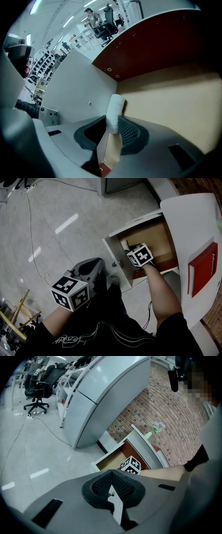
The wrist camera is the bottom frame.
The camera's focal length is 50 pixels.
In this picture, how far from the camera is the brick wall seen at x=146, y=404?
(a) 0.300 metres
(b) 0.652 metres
(b) 0.652 metres

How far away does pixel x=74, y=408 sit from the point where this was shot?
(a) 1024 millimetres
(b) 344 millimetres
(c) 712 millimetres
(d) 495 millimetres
(d) 495 millimetres

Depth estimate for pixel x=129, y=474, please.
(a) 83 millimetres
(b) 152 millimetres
(a) 83 millimetres

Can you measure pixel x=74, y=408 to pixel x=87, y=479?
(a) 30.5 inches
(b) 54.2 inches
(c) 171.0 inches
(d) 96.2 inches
(a) 30.5 inches

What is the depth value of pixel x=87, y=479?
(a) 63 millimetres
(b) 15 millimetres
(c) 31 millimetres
(a) 63 millimetres

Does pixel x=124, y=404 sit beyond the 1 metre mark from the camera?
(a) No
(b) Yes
(a) No

